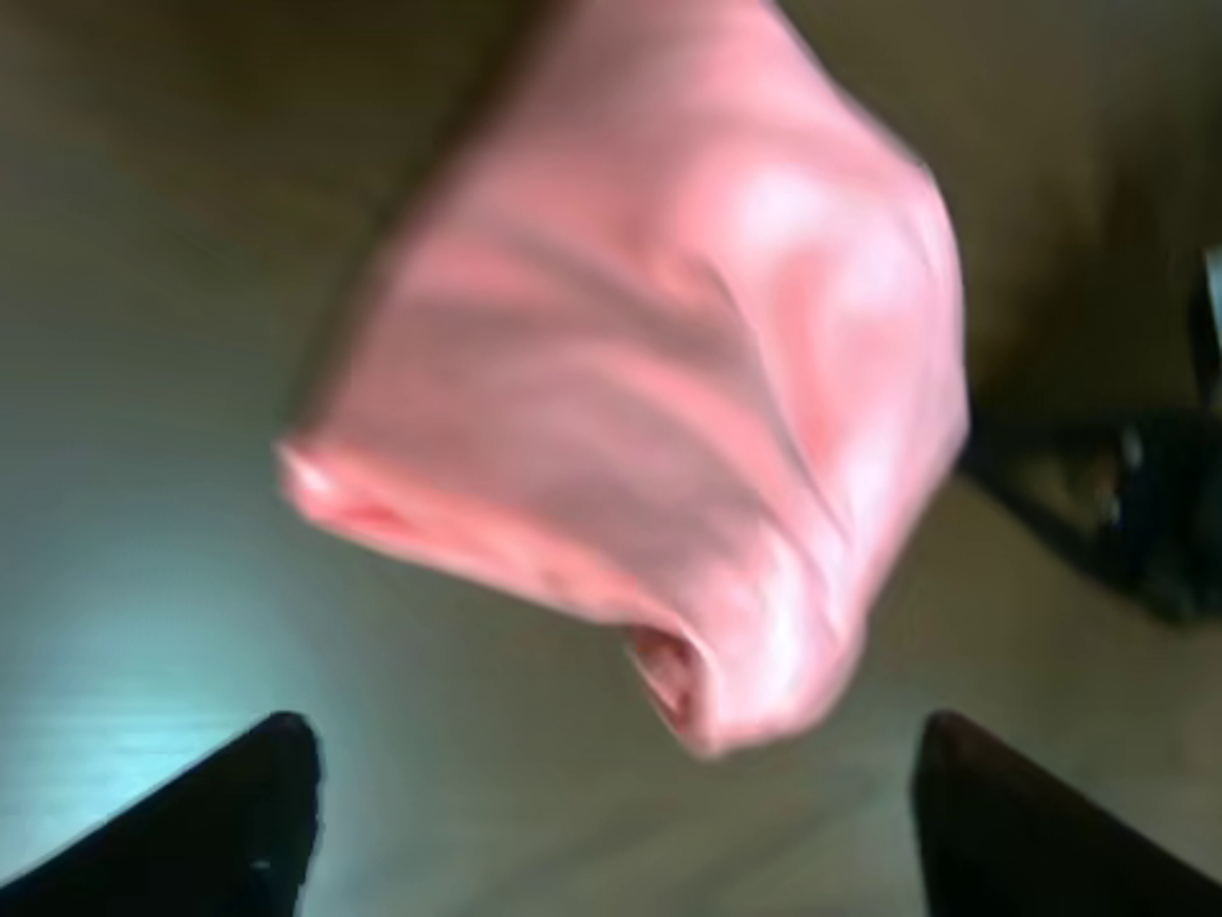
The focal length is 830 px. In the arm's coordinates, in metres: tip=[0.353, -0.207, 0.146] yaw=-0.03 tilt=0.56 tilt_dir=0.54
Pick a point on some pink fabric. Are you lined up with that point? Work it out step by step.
Pink fabric: pixel (637, 424)
Where the gripper would land: (355, 512)
Gap right in the image ≈ 0.056 m
Gap up in the image ≈ 0.026 m
Image right, in the arm's axes = (cos(yaw), sin(yaw)) = (cos(-0.03), sin(-0.03)) = (1.000, -0.030)
Image up, in the arm's axes = (-sin(yaw), cos(yaw)) = (0.030, 1.000)
Move = gap right × image right + gap up × image up = 0.056 × (1.000, -0.030) + 0.026 × (0.030, 1.000) = (0.057, 0.024) m
New position = tip + move = (0.353, -0.207) + (0.057, 0.024) = (0.410, -0.183) m
Length of the move = √(0.057² + 0.024²) = 0.062 m
Lined up (within 0.02 m)? 0.062 ≥ 0.02, so no
